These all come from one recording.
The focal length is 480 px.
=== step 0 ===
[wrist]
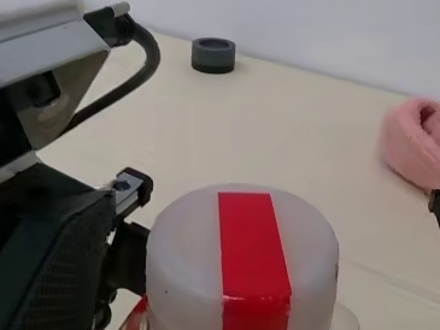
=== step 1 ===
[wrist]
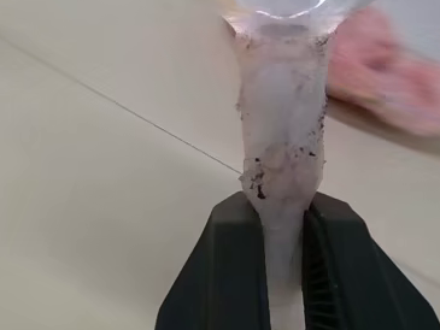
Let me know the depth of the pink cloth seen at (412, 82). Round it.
About 0.30 m
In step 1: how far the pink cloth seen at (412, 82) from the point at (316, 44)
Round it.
About 0.25 m
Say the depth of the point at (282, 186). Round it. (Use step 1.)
About 0.08 m
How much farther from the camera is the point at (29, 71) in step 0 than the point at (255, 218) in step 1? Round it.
0.02 m
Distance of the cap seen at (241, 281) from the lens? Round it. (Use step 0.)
About 0.09 m
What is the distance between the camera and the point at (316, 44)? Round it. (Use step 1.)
About 0.08 m
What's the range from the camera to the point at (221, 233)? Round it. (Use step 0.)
About 0.10 m
